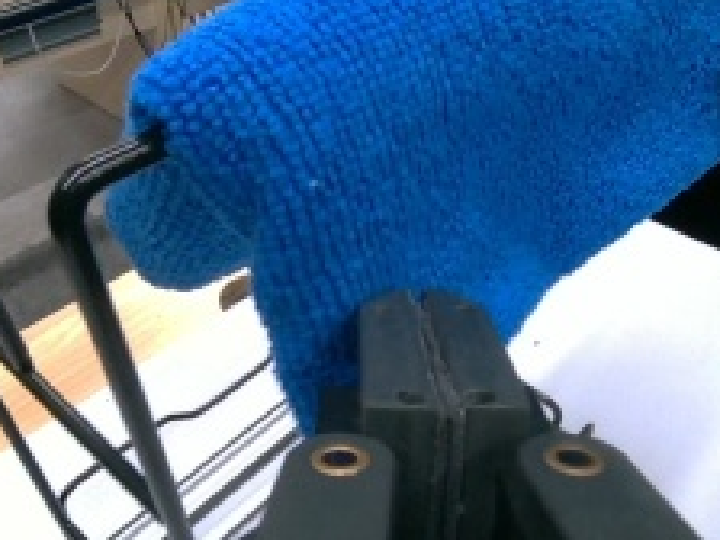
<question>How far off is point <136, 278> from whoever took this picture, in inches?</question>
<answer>Approx. 19.2 in.</answer>
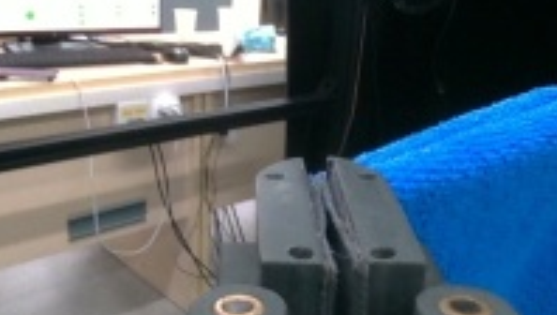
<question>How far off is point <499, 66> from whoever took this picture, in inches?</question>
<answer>Approx. 51.9 in.</answer>
